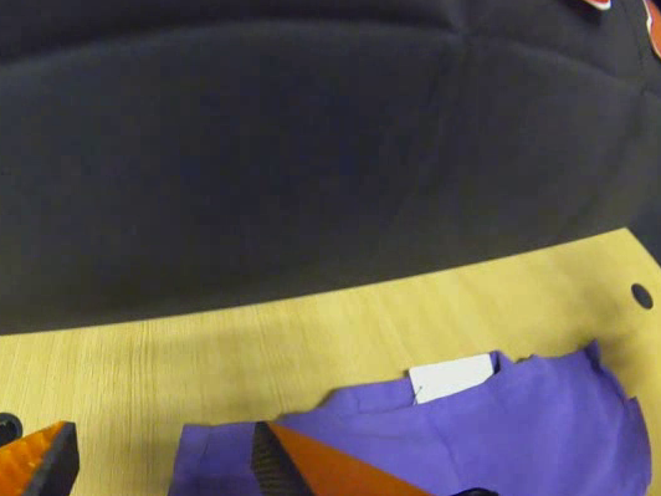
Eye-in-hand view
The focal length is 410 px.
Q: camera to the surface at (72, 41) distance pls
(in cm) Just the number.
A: 14.0
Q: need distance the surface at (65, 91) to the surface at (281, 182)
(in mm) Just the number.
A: 159
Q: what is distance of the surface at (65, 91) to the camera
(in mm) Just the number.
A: 160
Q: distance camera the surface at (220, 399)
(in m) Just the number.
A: 0.348
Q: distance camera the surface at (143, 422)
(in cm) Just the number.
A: 31.5
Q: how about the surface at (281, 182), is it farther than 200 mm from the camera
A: Yes.
